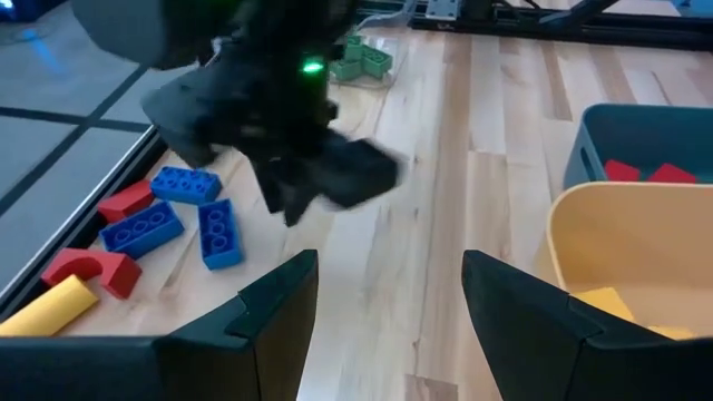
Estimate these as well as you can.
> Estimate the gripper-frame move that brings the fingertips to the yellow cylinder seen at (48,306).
10.1 inches left, 4.6 inches down, 5.5 inches forward
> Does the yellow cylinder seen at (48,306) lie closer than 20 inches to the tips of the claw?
yep
